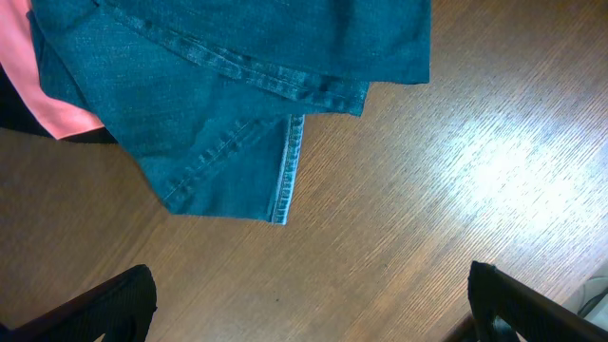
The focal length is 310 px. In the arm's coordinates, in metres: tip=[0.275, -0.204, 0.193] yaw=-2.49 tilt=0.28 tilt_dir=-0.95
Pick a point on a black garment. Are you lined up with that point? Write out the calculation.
Black garment: pixel (17, 120)
Going straight down, the gripper lands at: (300, 175)
Gap right in the picture ≈ -0.220 m
Gap up in the picture ≈ 0.050 m
Picture right, in the arm's axes = (cos(yaw), sin(yaw)) = (cos(-2.49), sin(-2.49)) = (-0.795, -0.606)
Picture up, in the arm's axes = (-sin(yaw), cos(yaw)) = (0.606, -0.795)
Move = gap right · picture right + gap up · picture up = -0.220 · (-0.795, -0.606) + 0.050 · (0.606, -0.795) = (0.205, 0.094) m
New position = tip + move = (0.275, -0.204) + (0.205, 0.094) = (0.480, -0.110) m
Distance to move = √(0.205² + 0.094²) = 0.226 m
Lined up (within 0.02 m)? 0.226 ≥ 0.02, so no
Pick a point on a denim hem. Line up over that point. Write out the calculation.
Denim hem: pixel (296, 122)
Going straight down, the gripper lands at: (300, 175)
Gap right in the picture ≈ -0.004 m
Gap up in the picture ≈ 0.049 m
Picture right, in the arm's axes = (cos(yaw), sin(yaw)) = (cos(-2.49), sin(-2.49)) = (-0.795, -0.606)
Picture up, in the arm's axes = (-sin(yaw), cos(yaw)) = (0.606, -0.795)
Move = gap right · picture right + gap up · picture up = -0.004 · (-0.795, -0.606) + 0.049 · (0.606, -0.795) = (0.033, -0.037) m
New position = tip + move = (0.275, -0.204) + (0.033, -0.037) = (0.308, -0.241) m
Distance to move = √(0.033² + (-0.037)²) = 0.050 m
Lined up to begin with (within 0.02 m)? 0.050 ≥ 0.02, so no
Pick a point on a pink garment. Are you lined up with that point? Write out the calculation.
Pink garment: pixel (66, 120)
Going straight down, the gripper lands at: (300, 175)
Gap right in the picture ≈ -0.181 m
Gap up in the picture ≈ 0.050 m
Picture right, in the arm's axes = (cos(yaw), sin(yaw)) = (cos(-2.49), sin(-2.49)) = (-0.795, -0.606)
Picture up, in the arm's axes = (-sin(yaw), cos(yaw)) = (0.606, -0.795)
Move = gap right · picture right + gap up · picture up = -0.181 · (-0.795, -0.606) + 0.050 · (0.606, -0.795) = (0.174, 0.070) m
New position = tip + move = (0.275, -0.204) + (0.174, 0.070) = (0.449, -0.134) m
Distance to move = √(0.174² + 0.070²) = 0.188 m
Lined up (within 0.02 m)? 0.188 ≥ 0.02, so no
